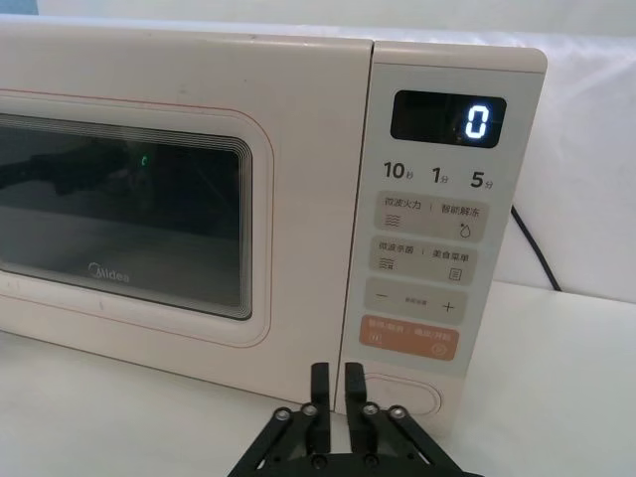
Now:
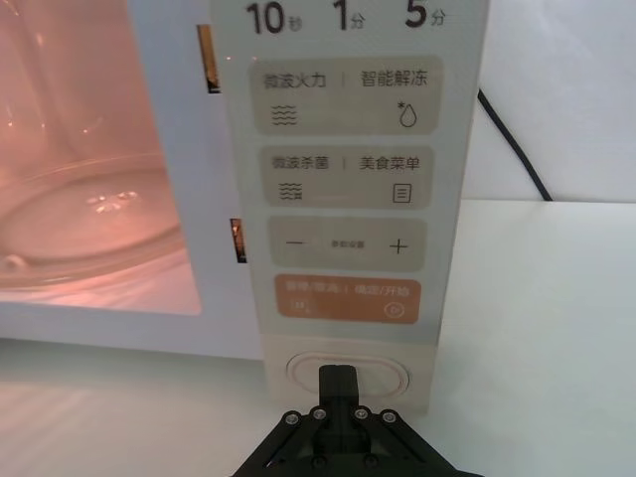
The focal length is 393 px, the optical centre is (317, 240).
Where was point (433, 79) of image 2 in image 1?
[482, 215]
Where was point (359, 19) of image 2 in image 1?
[445, 178]
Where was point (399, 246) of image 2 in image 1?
[449, 307]
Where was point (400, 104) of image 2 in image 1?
[462, 224]
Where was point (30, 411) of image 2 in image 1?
[150, 393]
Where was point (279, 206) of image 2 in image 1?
[377, 271]
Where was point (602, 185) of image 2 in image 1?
[605, 283]
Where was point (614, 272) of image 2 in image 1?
[607, 357]
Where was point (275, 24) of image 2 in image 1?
[398, 173]
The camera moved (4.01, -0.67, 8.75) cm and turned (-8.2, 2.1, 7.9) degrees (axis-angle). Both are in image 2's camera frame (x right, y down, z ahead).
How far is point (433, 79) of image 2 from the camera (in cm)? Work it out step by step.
Same point in image 1: (482, 215)
Lens distortion: small
Without the rotation = (482, 215) rotated by (8.2, -2.1, -7.9) degrees = (460, 137)
Parallax in y = 137 - 79 = 58 px
Pixels from centre = 137 - 240 = -103 px
Depth = (focal length · move down - pixels from centre · move ahead) / parallax = (393 · (-0.67) - (-103) · 8.75) / 58 = (-263.31 - (-901.25)) / 58 = 637.94 / 58 = 11.0 cm
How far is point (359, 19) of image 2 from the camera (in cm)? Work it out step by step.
Same point in image 1: (445, 178)
Lens distortion: small
Without the rotation = (445, 178) rotated by (8.2, -2.1, -7.9) degrees = (420, 103)
Parallax in y = 103 - 19 = 84 px
Pixels from centre = 103 - 240 = -137 px
Depth = (focal length · move down - pixels from centre · move ahead) / parallax = (393 · (-0.67) - (-137) · 8.75) / 84 = (-263.31 - (-1198.75)) / 84 = 935.44 / 84 = 11.1 cm
